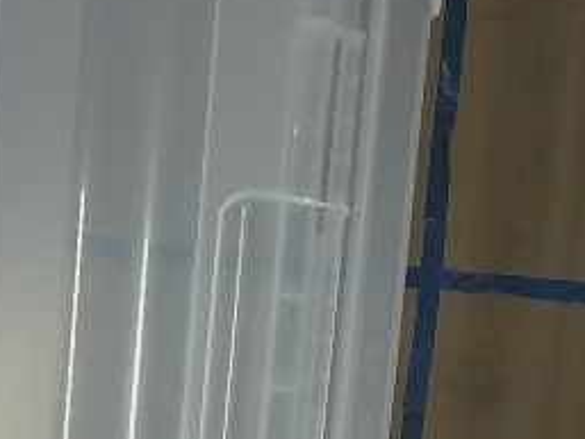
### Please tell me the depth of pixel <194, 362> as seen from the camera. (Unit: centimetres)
approx. 43.9cm

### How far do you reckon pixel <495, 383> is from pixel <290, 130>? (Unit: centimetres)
approx. 15.0cm

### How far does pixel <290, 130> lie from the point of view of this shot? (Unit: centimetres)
approx. 42.7cm

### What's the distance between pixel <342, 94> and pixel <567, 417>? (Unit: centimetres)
approx. 18.3cm

